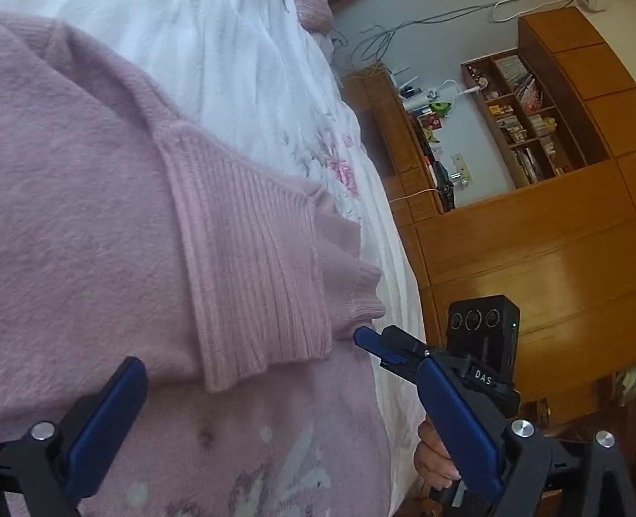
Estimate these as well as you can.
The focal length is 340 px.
> I need to know which is nearer the camera, pixel (413, 311) or pixel (523, 75).
pixel (413, 311)
> Pixel (502, 164) and pixel (416, 237): distance? No need to be exact.
111 cm
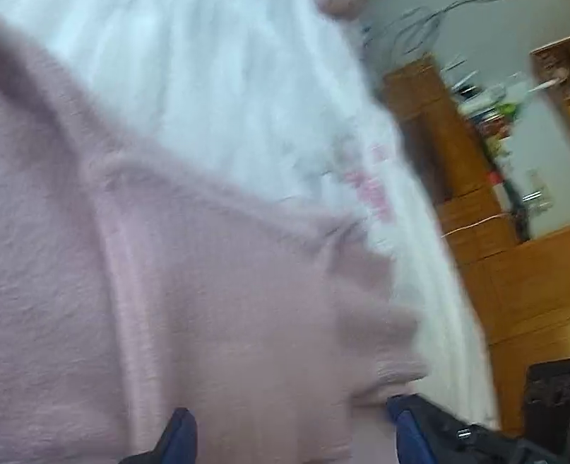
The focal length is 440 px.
> I need to know which is nearer the camera, pixel (80, 399) or pixel (506, 43).
pixel (80, 399)
> Pixel (80, 399) and pixel (555, 114): distance? No need to be exact.
293 cm
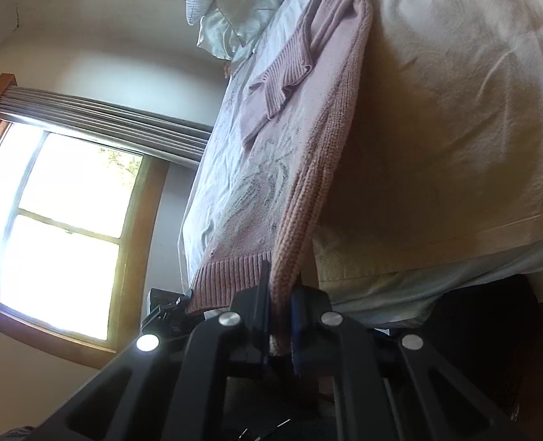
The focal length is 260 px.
> I need to know which is nearer the camera, pixel (503, 175) or pixel (388, 38).
pixel (503, 175)
> Pixel (70, 138) and pixel (503, 175): distance? No need to be exact.
229 cm
